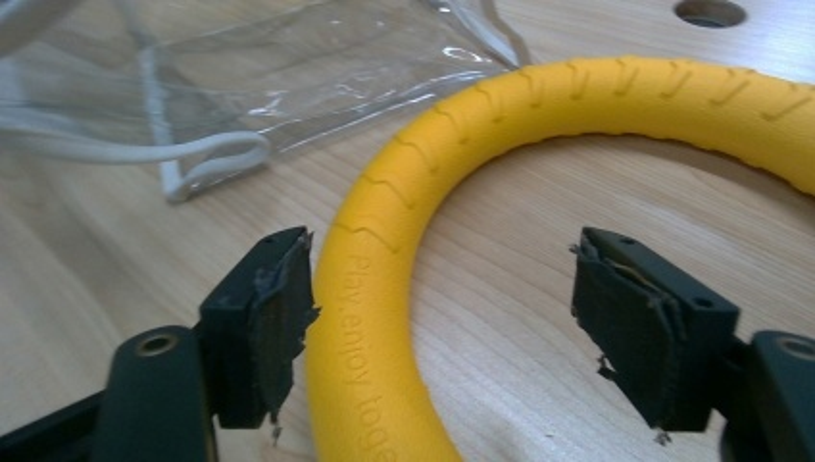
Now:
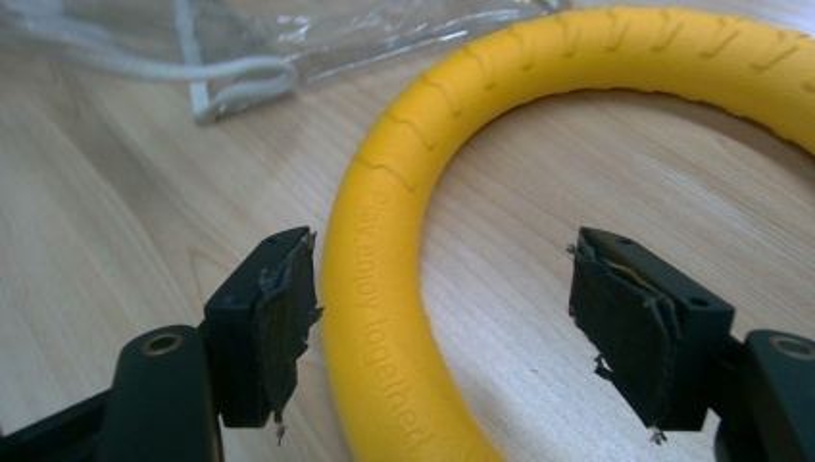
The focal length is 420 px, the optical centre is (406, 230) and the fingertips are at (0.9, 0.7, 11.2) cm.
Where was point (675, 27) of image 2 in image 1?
[632, 73]
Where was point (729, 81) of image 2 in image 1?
[692, 118]
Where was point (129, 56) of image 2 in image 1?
[94, 141]
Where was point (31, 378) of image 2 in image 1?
out of view
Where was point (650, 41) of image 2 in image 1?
[611, 87]
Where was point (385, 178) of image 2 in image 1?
[366, 240]
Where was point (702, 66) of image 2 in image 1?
[664, 106]
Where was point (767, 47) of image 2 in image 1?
[721, 83]
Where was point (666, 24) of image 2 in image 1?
[623, 70]
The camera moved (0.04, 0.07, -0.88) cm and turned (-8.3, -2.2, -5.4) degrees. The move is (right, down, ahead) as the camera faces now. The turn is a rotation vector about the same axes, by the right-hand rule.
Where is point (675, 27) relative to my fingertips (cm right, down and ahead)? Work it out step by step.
In image 1: (632, 73)
Lens distortion: small
With the camera's turn undone = (632, 73) rotated by (8.3, 2.2, 5.4) degrees = (687, 20)
Parallax in x = 687 − 675 = 12 px
Pixels from centre = 687 − 406 = 281 px
Depth = (focal length × move right − pixels from centre × move ahead) ÷ parallax = (420 × 0.04 − 281 × (-0.88)) ÷ 12 = (16.8 − (-247.28)) ÷ 12 = 264.08 ÷ 12 = 22.0 cm
Right of the camera ≈ 14.3 cm
Down from the camera ≈ -10.7 cm
Offset = (right, down, depth) − fingertips = (14.3, -10.7, 22.0) − (0.9, 0.7, 11.2) = (13.4, -11.4, 10.8) cm
Is that point where the fingertips would close? no
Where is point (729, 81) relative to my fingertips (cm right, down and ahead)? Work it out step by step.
In image 1: (692, 118)
Lens distortion: small
With the camera's turn undone = (692, 118) rotated by (8.3, 2.2, 5.4) degrees = (744, 77)
Parallax in x = 744 − 729 = 15 px
Pixels from centre = 744 − 406 = 338 px
Depth = (focal length × move right − pixels from centre × move ahead) ÷ parallax = (420 × 0.04 − 338 × (-0.88)) ÷ 15 = (16.8 − (-297.44)) ÷ 15 = 314.24 ÷ 15 = 20.9 cm
Right of the camera ≈ 16.3 cm
Down from the camera ≈ -7.5 cm
Offset = (right, down, depth) − fingertips = (16.3, -7.5, 20.9) − (0.9, 0.7, 11.2) = (15.4, -8.2, 9.7) cm
Is that point where the fingertips would close? no
